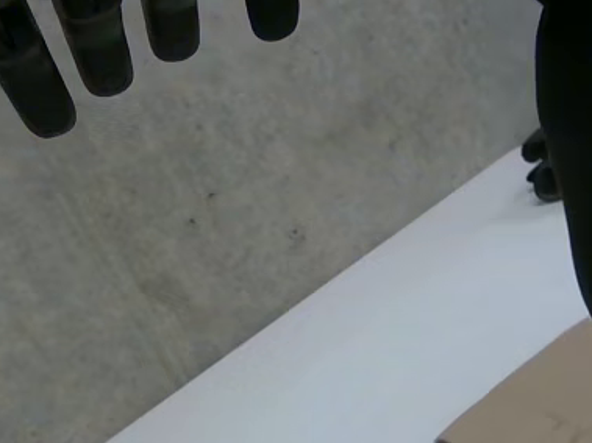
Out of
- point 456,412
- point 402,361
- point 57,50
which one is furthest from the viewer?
point 57,50

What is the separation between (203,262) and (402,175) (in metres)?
0.322

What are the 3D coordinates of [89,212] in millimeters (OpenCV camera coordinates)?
(-215, -8, 640)

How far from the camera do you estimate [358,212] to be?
2.689 ft

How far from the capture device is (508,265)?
21.40 inches

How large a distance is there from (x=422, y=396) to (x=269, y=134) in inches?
17.29

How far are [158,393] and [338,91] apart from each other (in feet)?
1.462

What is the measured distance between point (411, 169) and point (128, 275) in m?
0.427

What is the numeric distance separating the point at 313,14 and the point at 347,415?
559mm

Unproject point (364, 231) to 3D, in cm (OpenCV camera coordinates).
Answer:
(9.1, 1.5, 82.1)

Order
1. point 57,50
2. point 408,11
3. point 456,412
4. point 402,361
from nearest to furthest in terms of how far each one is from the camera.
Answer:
point 456,412
point 402,361
point 57,50
point 408,11

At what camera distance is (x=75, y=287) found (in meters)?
0.624

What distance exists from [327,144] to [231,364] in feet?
1.031

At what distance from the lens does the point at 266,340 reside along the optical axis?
675 mm

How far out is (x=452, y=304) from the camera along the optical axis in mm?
520

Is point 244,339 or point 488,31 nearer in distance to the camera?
point 244,339

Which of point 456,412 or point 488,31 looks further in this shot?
point 488,31

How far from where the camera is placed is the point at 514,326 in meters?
0.434

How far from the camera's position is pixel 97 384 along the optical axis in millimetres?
623

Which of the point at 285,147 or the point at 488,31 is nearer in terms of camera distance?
the point at 285,147

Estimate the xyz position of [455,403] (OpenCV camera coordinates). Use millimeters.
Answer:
(100, 114, 376)

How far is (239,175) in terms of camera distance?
73.4 centimetres

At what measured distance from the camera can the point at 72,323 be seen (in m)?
0.619
